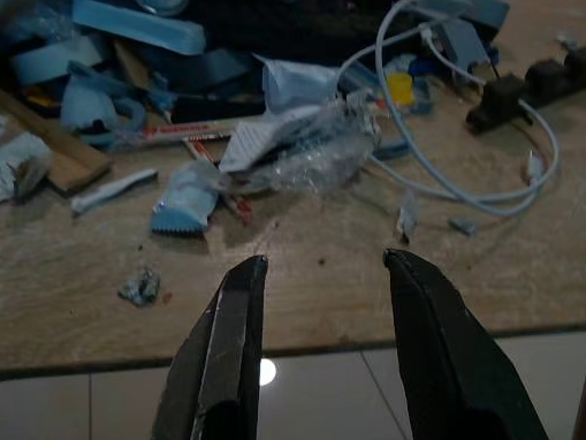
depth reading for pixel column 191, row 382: 7.1 centimeters
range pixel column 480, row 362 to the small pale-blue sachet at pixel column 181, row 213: 22.8 centimeters
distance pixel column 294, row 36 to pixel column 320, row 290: 25.2 centimeters
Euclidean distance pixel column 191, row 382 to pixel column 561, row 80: 42.6 centimeters
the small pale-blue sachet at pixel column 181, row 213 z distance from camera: 27.9 centimeters
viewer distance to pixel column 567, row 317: 24.1 centimeters
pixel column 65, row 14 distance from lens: 38.4 centimeters
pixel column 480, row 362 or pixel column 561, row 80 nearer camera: pixel column 480, row 362
